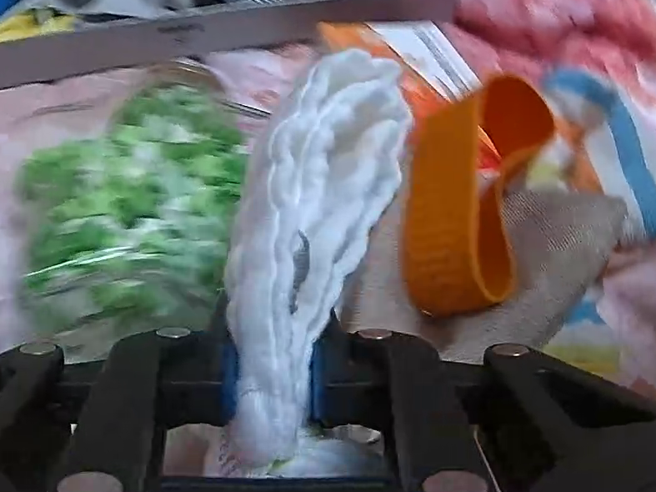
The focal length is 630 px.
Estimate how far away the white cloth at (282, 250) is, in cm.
12.6
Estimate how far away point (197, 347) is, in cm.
10.4
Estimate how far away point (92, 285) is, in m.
0.215
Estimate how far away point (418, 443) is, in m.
0.067
